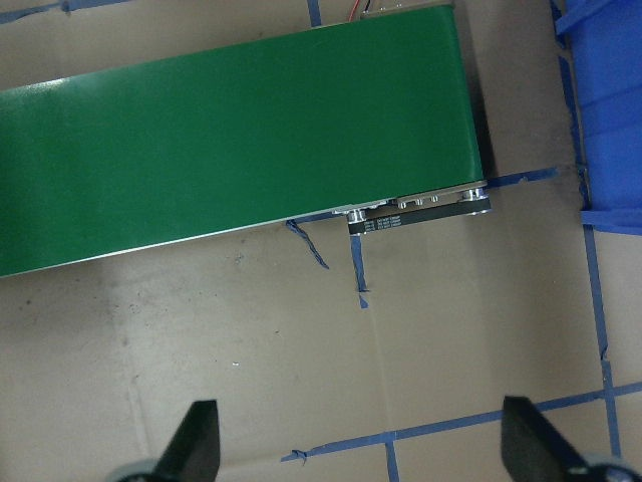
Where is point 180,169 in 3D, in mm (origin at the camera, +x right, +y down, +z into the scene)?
(-118, -60, 387)

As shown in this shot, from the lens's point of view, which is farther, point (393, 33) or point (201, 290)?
point (201, 290)

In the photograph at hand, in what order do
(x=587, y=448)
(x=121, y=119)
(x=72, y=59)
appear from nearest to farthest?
(x=121, y=119), (x=72, y=59), (x=587, y=448)

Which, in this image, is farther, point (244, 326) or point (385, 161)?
point (244, 326)

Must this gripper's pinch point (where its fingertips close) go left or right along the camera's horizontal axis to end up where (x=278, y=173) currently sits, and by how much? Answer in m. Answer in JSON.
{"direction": "left", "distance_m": 0.049}

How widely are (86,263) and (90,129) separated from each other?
0.144 m

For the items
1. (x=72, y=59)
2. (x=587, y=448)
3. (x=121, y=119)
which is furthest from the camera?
(x=587, y=448)

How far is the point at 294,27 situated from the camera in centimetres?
45.0

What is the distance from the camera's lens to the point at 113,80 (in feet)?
1.245

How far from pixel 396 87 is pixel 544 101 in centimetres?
17.7

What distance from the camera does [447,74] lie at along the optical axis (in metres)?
0.391

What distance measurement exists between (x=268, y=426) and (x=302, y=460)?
5.1 cm

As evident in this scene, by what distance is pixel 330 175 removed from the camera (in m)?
0.391

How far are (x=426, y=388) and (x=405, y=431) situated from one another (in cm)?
5.1

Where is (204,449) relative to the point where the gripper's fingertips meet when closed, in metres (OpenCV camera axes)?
(-0.045, 0.000, -0.030)

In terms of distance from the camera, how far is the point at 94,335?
0.465 metres

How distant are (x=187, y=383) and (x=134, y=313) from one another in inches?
3.44

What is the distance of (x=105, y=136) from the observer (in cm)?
38.3

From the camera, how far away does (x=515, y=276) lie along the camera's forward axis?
1.569 feet

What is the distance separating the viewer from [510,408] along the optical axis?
0.455 feet

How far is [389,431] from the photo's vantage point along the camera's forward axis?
1.591 ft

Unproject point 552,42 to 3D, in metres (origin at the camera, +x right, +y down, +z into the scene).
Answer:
(0.228, -0.197, 0.462)

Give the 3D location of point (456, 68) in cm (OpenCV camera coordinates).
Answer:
(11.3, -14.5, 39.2)

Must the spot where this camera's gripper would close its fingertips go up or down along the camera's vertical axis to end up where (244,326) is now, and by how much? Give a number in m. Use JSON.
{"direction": "down", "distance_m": 0.029}

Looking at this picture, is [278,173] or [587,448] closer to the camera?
[278,173]

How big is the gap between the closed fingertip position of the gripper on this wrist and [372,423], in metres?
0.351

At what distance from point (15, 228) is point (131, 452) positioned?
9.89 inches
